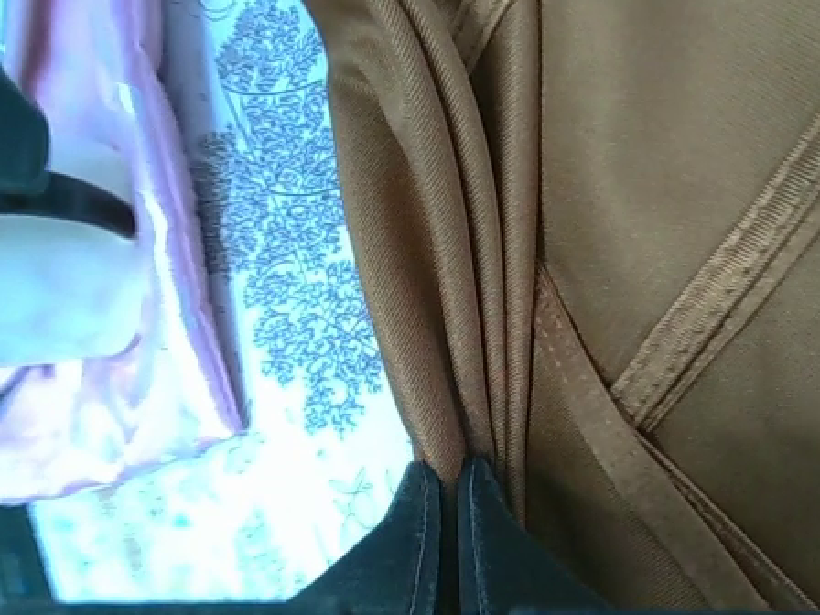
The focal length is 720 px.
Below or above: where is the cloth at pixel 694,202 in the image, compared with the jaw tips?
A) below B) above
B)
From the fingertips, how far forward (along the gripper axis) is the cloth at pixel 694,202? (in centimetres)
1.7 cm
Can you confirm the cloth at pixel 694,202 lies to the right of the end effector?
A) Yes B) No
A)
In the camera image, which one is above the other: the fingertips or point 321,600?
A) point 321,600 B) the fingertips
B)
